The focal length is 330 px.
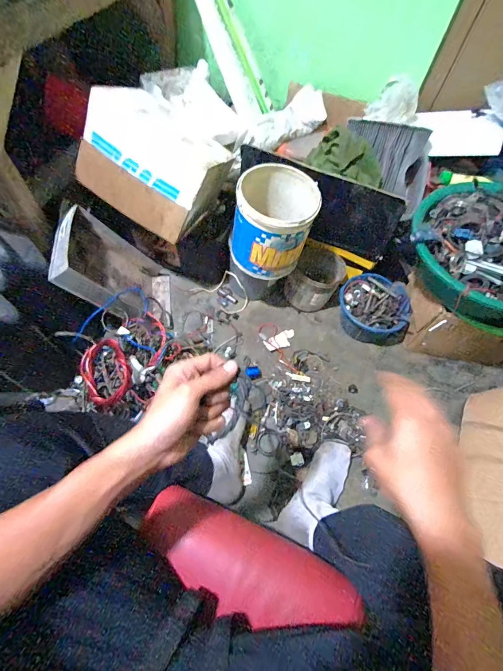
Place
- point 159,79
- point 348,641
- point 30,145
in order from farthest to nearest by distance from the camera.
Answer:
point 159,79
point 30,145
point 348,641

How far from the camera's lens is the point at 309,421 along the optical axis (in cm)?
79.4

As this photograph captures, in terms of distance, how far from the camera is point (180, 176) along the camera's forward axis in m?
0.698

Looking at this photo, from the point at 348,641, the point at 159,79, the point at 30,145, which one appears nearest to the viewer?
the point at 348,641

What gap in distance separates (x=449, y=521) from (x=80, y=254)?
2.677ft

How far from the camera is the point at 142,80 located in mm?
862

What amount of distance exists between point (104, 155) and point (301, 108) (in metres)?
0.595

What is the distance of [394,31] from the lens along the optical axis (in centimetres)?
81.6

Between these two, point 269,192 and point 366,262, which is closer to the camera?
point 269,192

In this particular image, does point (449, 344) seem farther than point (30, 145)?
Yes

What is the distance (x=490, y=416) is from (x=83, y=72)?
1.156m

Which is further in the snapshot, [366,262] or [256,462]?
[366,262]

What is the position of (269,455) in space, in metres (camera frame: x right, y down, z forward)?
(0.043, 0.283, 0.775)

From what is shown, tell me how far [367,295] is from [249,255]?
370 millimetres

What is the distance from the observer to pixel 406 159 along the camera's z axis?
0.813 m

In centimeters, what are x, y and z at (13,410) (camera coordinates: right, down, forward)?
(-53.4, 16.7, 73.3)

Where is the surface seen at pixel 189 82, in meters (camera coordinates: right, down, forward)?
(-0.182, -0.738, 0.954)

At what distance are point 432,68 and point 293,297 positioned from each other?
68.1 cm

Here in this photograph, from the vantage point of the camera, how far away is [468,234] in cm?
64.9

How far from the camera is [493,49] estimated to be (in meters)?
0.795

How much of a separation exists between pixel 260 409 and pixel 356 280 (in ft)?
1.481

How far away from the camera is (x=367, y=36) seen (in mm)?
842

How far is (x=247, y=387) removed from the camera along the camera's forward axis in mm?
834
